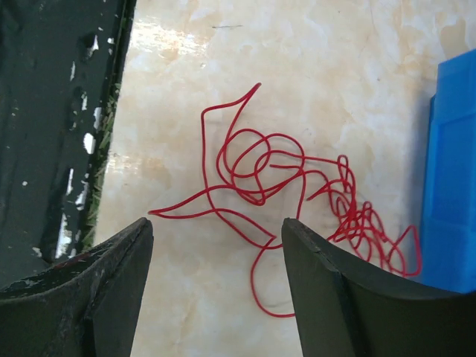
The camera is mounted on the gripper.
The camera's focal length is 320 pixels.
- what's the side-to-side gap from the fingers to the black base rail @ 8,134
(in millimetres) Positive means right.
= -120
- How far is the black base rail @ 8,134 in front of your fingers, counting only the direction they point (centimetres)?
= 6
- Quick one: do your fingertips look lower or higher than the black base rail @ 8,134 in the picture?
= lower
